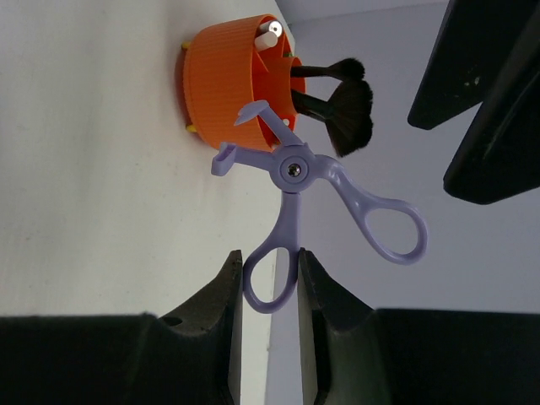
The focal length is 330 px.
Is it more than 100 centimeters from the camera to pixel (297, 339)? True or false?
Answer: false
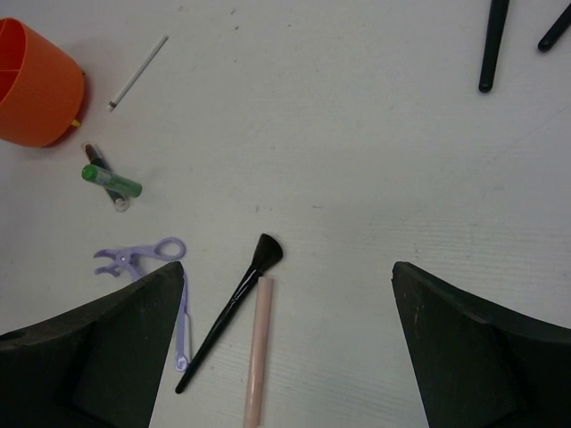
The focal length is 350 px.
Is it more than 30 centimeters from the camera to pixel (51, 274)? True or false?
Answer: true
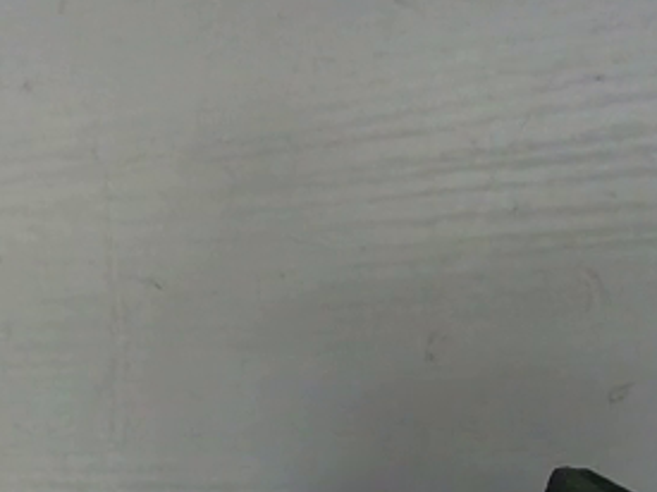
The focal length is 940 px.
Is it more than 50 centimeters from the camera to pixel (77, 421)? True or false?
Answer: false
